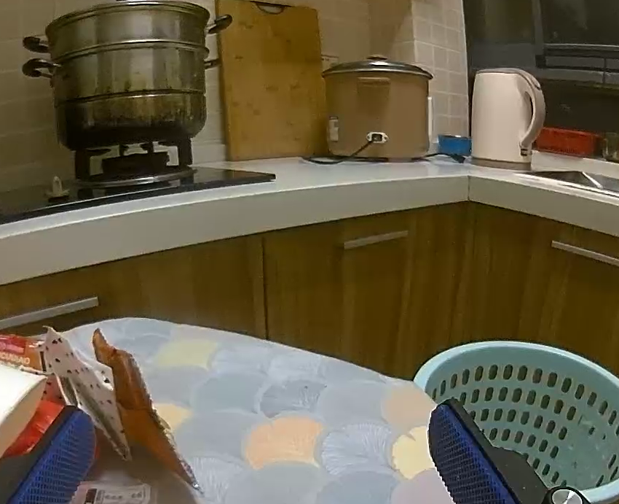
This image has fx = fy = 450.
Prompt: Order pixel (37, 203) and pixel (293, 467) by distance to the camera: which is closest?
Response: pixel (293, 467)

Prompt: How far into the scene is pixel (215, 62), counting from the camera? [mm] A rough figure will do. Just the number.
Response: 824

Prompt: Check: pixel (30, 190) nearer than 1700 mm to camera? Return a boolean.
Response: true

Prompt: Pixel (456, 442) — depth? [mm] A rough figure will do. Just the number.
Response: 94

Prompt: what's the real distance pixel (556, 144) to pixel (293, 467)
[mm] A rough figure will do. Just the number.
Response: 1241

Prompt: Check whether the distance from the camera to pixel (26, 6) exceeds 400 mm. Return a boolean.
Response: true

